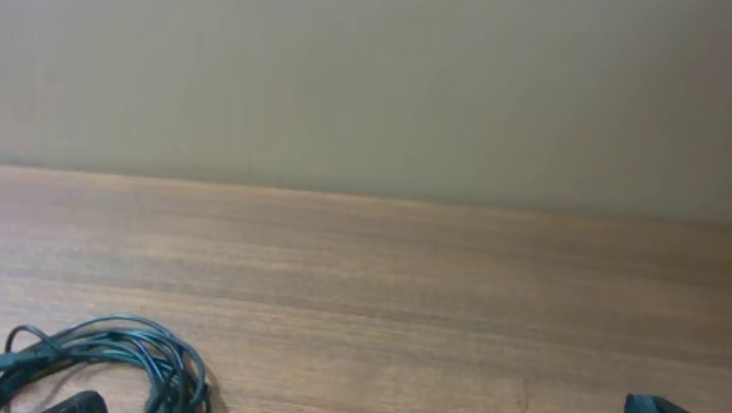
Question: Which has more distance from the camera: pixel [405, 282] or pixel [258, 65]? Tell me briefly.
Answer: My answer is pixel [258, 65].

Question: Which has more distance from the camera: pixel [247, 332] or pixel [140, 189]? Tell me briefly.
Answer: My answer is pixel [140, 189].

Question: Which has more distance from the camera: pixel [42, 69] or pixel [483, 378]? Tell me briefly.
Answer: My answer is pixel [42, 69].

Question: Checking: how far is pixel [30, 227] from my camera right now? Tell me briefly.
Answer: That's 0.542 metres.

